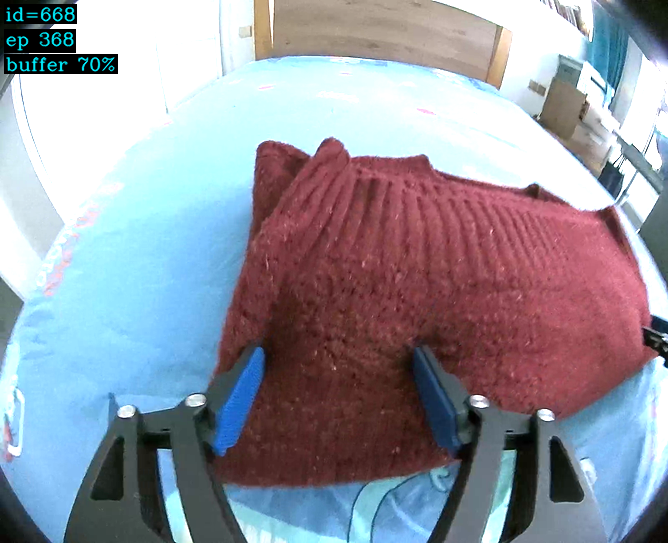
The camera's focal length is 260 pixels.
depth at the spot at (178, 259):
16.8 cm
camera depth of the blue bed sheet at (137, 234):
18.6 cm
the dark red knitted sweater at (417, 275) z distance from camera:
12.4 cm
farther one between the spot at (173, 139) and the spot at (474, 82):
the spot at (474, 82)
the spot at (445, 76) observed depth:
95.1 cm
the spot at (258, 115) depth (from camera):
36.1 cm
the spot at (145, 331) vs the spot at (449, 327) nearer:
the spot at (449, 327)
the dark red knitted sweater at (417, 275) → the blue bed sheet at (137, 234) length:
23.7 cm
